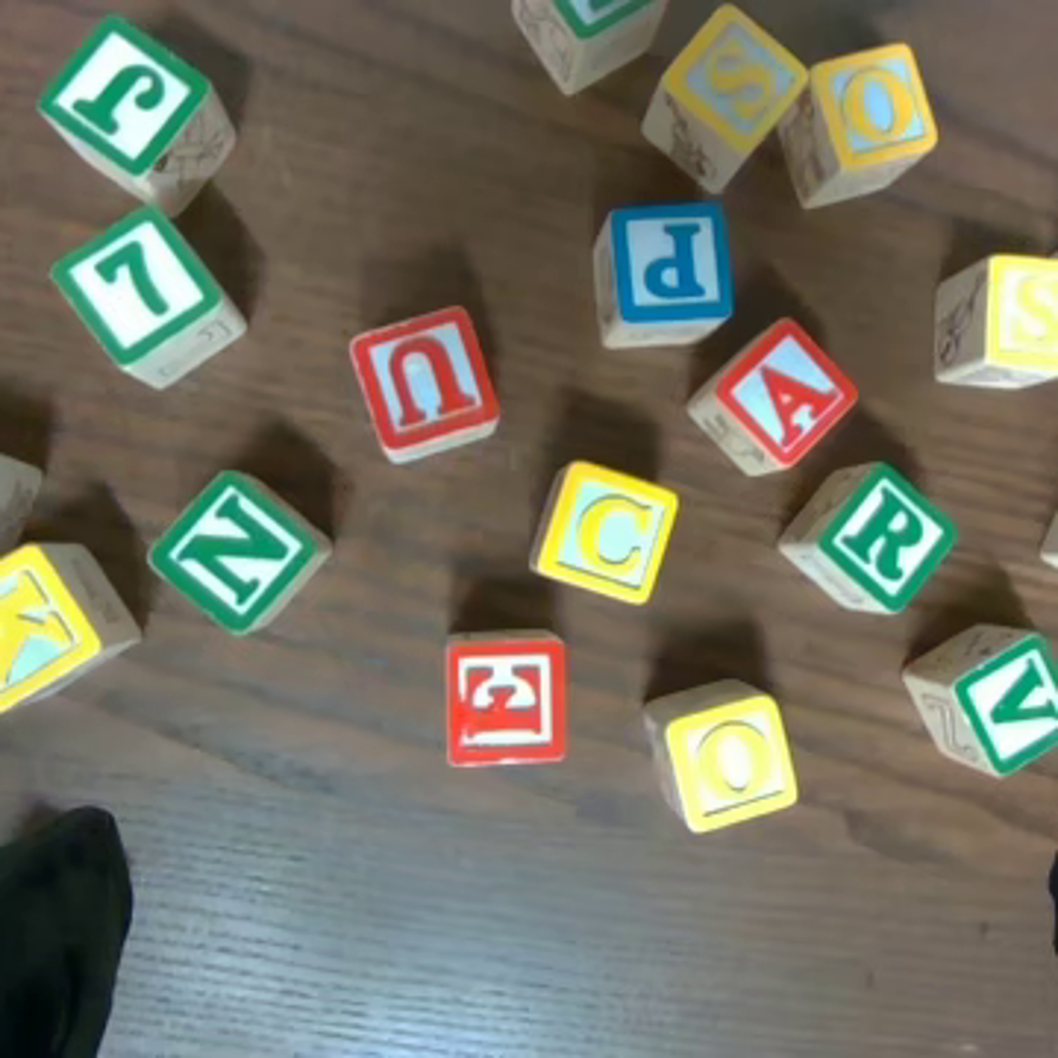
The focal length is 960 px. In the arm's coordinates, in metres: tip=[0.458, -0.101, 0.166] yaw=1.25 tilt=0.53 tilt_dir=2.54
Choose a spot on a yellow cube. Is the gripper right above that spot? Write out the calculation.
Yellow cube: pixel (606, 527)
Spot straight below the gripper: (485, 696)
Gap right in the picture ≈ 0.030 m
Gap up in the picture ≈ 0.043 m
Picture right, in the arm's axes = (cos(yaw), sin(yaw)) = (cos(1.25), sin(1.25)) = (0.315, 0.949)
Picture up, in the arm's axes = (-sin(yaw), cos(yaw)) = (-0.949, 0.315)
Move = gap right × picture right + gap up × picture up = 0.030 × (0.315, 0.949) + 0.043 × (-0.949, 0.315) = (-0.031, 0.042) m
Goal = tip + move = (0.458, -0.101) + (-0.031, 0.042) = (0.427, -0.059) m
Length of the move = √((-0.031)² + 0.042²) = 0.052 m
Lined up (within 0.02 m)? 0.052 ≥ 0.02, so no
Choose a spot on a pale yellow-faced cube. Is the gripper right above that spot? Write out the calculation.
Pale yellow-faced cube: pixel (1009, 304)
Spot straight below the gripper: (485, 696)
Gap right in the picture ≈ 0.139 m
Gap up in the picture ≈ 0.104 m
Picture right, in the arm's axes = (cos(yaw), sin(yaw)) = (cos(1.25), sin(1.25)) = (0.315, 0.949)
Picture up, in the arm's axes = (-sin(yaw), cos(yaw)) = (-0.949, 0.315)
Move = gap right × picture right + gap up × picture up = 0.139 × (0.315, 0.949) + 0.104 × (-0.949, 0.315) = (-0.055, 0.165) m
Goal = tip + move = (0.458, -0.101) + (-0.055, 0.165) = (0.403, 0.064) m
Length of the move = √((-0.055)² + 0.165²) = 0.174 m
Lined up (within 0.02 m)? 0.174 ≥ 0.02, so no
